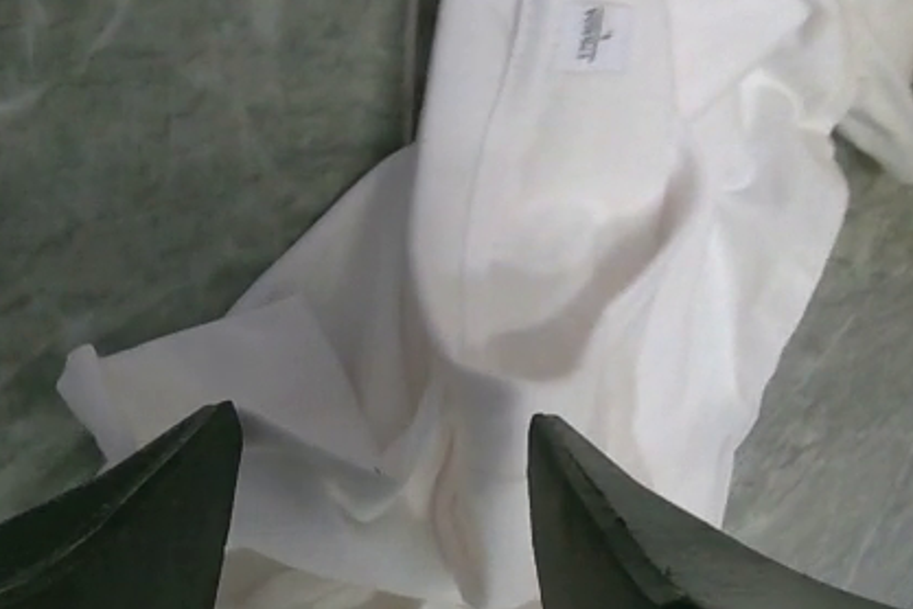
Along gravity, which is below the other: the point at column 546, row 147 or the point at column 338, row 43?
the point at column 338, row 43
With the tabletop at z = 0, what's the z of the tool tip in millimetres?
about 58 mm
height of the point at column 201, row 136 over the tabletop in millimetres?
about 0 mm
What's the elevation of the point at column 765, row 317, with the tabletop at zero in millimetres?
about 16 mm
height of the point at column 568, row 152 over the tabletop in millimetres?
about 30 mm
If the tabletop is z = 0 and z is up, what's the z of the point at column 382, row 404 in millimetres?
about 28 mm
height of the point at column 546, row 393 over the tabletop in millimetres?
about 63 mm
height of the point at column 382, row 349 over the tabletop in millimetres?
about 23 mm
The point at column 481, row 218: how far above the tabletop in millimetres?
about 27 mm
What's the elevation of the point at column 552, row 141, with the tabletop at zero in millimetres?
about 30 mm
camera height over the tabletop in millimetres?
about 167 mm
